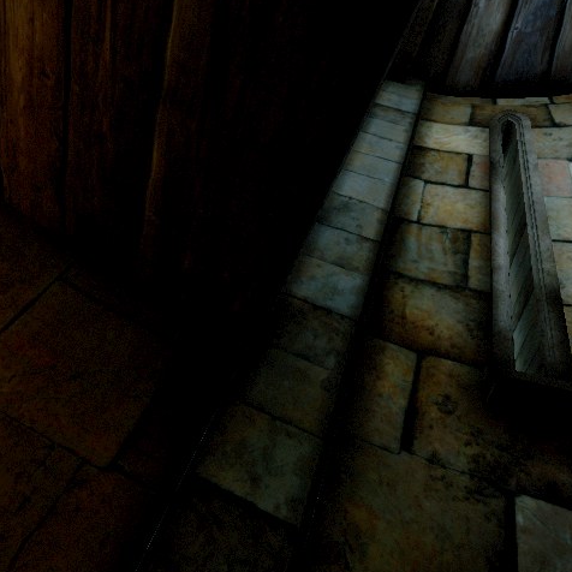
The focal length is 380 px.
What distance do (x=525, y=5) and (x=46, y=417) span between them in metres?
5.54

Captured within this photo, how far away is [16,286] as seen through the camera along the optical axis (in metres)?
1.88

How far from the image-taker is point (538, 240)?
2.90m

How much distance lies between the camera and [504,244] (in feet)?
9.64

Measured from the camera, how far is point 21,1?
1182 millimetres

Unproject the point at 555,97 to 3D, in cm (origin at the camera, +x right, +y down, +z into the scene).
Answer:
(300, -212, 458)

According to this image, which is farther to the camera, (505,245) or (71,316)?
(505,245)

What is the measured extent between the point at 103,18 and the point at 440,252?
8.29 ft

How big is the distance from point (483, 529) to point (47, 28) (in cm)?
256

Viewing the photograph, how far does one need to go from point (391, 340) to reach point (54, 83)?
6.94 feet

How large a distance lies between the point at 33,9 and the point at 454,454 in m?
2.50

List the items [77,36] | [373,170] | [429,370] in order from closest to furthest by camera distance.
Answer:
[77,36], [429,370], [373,170]

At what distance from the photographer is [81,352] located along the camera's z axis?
186cm

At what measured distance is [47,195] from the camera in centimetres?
187

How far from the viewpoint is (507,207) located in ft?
13.1

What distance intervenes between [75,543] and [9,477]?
1.25ft

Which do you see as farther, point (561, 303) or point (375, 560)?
point (561, 303)

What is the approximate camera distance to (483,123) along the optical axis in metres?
4.37

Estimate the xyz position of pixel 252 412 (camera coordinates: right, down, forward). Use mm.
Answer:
(-166, 595, 1826)

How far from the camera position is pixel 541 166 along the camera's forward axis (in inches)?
143

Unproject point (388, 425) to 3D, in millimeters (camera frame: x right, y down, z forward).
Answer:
(503, 702, 2025)

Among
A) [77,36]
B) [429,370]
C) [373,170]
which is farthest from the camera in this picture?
[373,170]

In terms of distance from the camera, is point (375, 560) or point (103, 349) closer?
point (375, 560)
